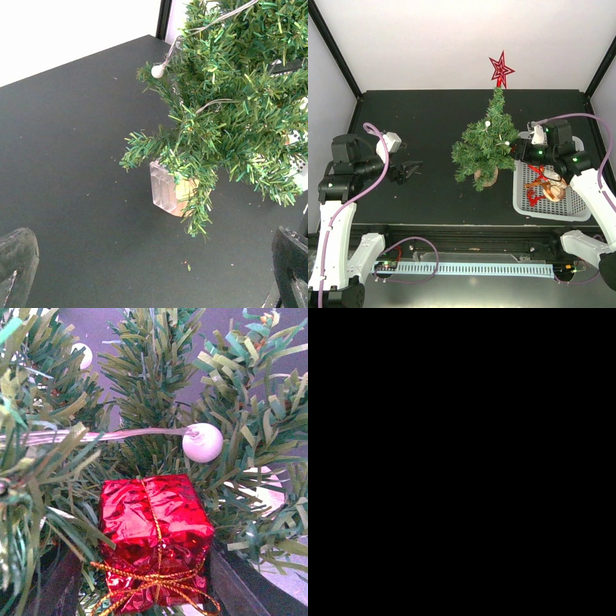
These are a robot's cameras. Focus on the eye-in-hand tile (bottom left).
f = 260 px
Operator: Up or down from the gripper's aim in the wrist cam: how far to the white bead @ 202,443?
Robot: 3.6 centimetres up
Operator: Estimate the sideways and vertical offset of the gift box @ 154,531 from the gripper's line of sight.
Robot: 0.4 centimetres right / 1.8 centimetres up
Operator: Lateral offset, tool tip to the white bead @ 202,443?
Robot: 2.3 centimetres right
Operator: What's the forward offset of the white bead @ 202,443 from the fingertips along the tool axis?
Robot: 1.6 centimetres
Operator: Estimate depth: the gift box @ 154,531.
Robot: 7.9 centimetres
